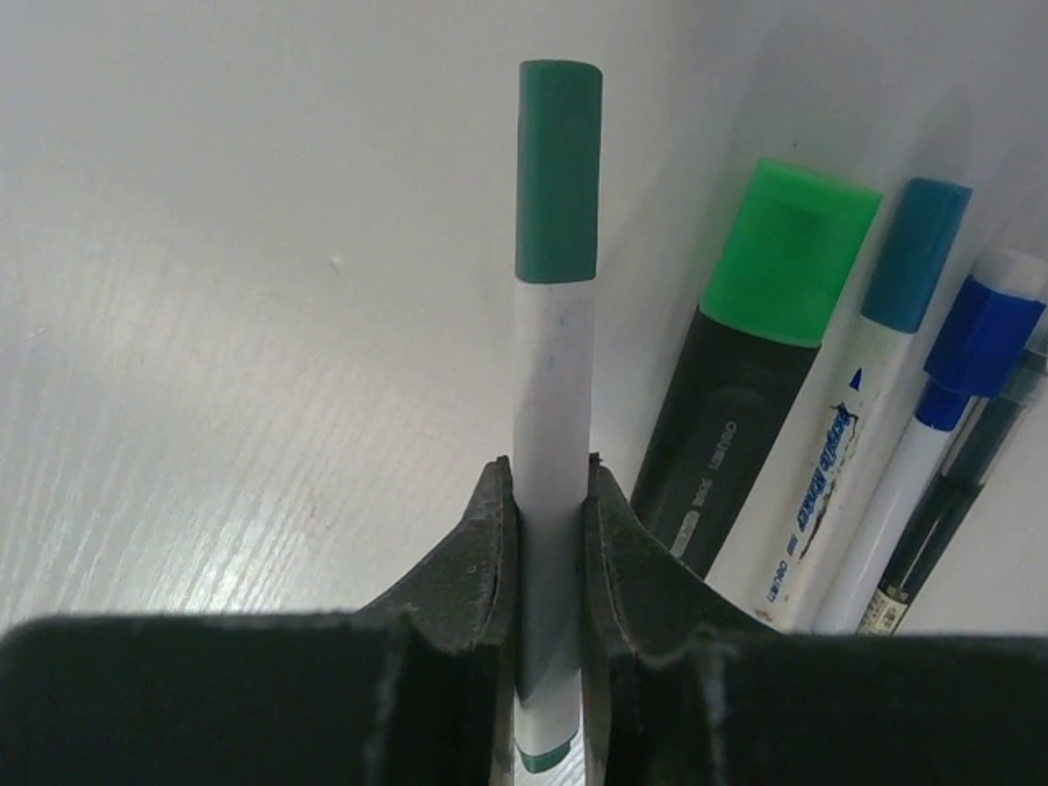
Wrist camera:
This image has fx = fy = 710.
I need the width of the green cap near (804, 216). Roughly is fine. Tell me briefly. That'd be about 24 millimeters.
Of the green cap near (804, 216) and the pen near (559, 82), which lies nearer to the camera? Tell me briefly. It looks like the pen is nearer.
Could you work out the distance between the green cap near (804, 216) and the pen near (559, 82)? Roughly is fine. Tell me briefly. 61 millimeters
